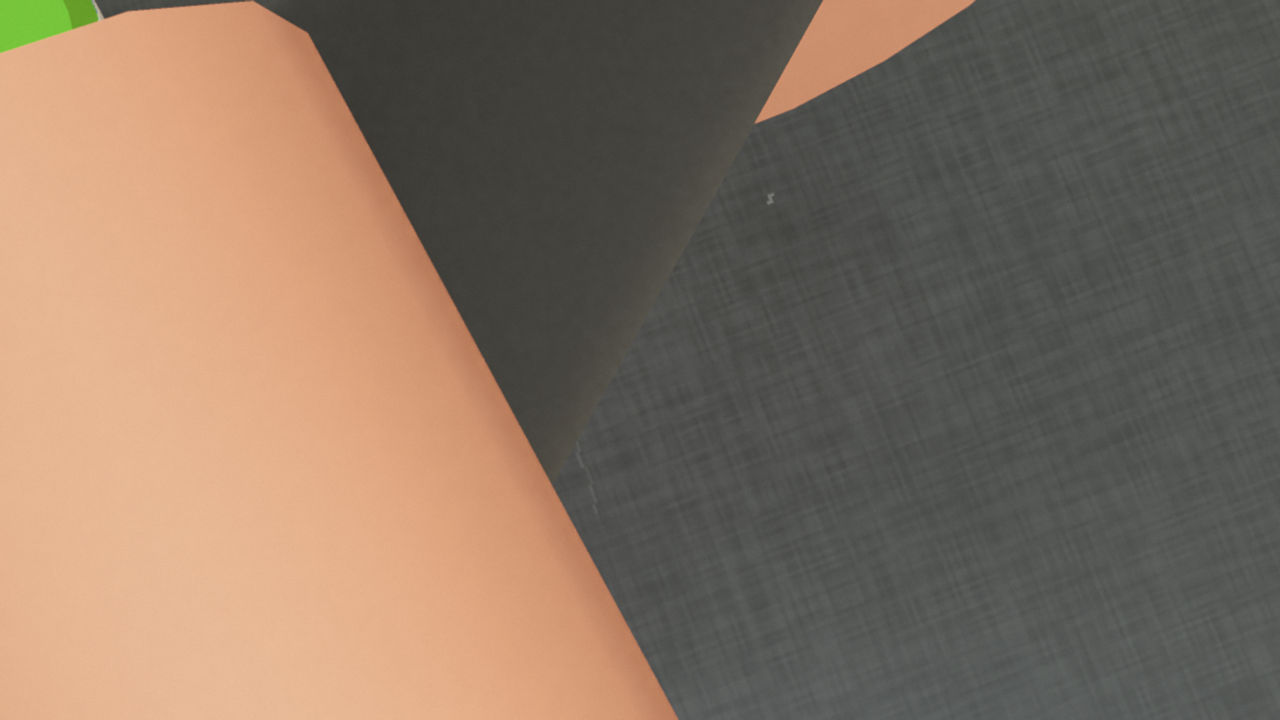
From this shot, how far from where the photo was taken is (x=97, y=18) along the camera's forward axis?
1.666 ft

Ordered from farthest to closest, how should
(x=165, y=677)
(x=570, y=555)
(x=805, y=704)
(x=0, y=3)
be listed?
(x=805, y=704) > (x=0, y=3) > (x=570, y=555) > (x=165, y=677)

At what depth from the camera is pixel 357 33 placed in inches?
11.72

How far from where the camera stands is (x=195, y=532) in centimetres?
23.1

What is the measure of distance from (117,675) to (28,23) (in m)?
0.291

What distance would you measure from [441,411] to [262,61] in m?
0.032

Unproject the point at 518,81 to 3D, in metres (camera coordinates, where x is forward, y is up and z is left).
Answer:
(0.299, 0.026, 0.011)

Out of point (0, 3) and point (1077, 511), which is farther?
point (1077, 511)

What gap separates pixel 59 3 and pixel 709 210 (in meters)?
0.162

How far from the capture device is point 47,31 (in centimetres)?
50.3

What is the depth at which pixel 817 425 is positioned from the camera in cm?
61.6

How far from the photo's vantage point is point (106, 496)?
0.759 ft

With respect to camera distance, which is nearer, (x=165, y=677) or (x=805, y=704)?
(x=165, y=677)

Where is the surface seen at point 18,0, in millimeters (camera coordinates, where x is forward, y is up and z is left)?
(504, 57, 99)

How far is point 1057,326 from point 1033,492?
0.033 metres

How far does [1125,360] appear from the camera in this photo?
2.030 feet

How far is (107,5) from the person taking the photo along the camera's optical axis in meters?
0.631

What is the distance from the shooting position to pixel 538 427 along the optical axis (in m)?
0.280

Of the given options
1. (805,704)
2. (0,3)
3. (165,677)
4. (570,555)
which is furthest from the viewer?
(805,704)

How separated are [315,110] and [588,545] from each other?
1.179ft

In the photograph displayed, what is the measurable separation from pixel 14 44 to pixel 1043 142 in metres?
0.218

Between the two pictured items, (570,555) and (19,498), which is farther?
(570,555)

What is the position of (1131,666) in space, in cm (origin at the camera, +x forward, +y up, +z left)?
(60.8, -5.9, -9.4)
